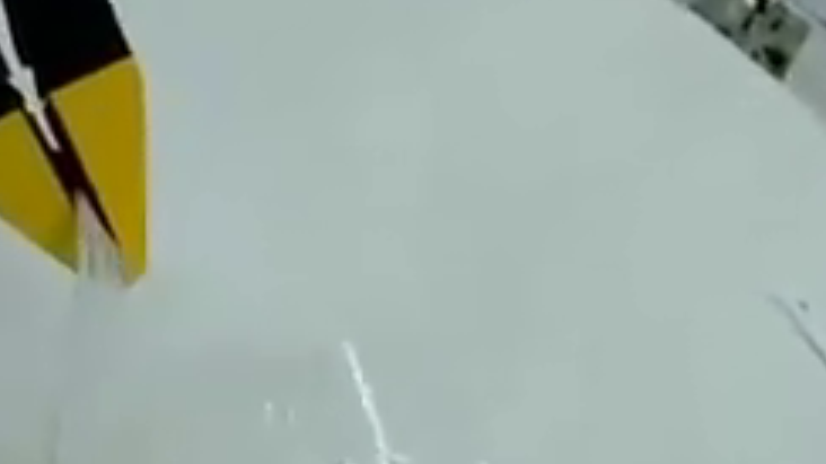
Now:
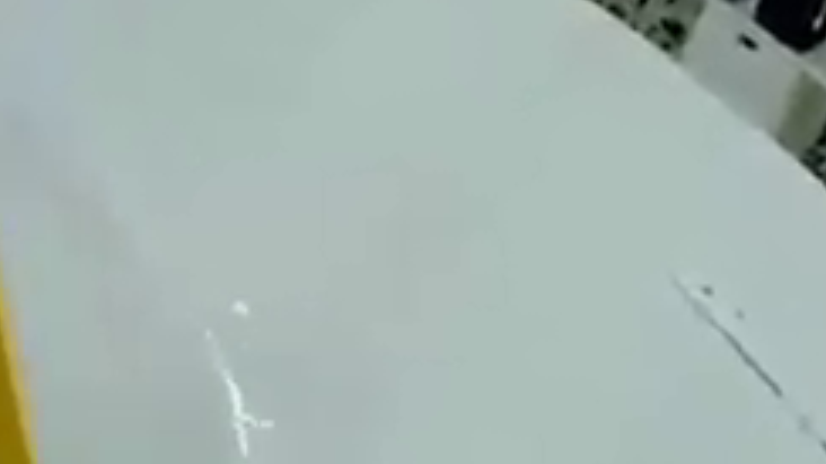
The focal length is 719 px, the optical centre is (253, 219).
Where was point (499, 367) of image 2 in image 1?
[597, 364]
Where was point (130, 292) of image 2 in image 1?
[238, 260]
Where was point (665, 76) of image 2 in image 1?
[767, 97]
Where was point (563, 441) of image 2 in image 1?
[655, 444]
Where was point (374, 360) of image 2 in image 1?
[475, 346]
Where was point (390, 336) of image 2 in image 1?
[493, 325]
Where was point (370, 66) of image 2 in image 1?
[481, 63]
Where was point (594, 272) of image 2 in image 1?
[692, 281]
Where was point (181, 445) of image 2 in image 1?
[279, 412]
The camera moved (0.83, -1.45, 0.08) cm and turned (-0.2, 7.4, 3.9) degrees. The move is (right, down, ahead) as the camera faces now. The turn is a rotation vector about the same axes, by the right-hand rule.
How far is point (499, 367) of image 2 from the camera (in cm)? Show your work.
Match in image 1: (597, 364)
Lens distortion: too large to triangulate
Depth by eye ≈ 35.7 cm
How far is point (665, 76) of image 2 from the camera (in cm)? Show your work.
Match in image 1: (767, 97)
Lens distortion: too large to triangulate
Depth by eye ≈ 90.2 cm
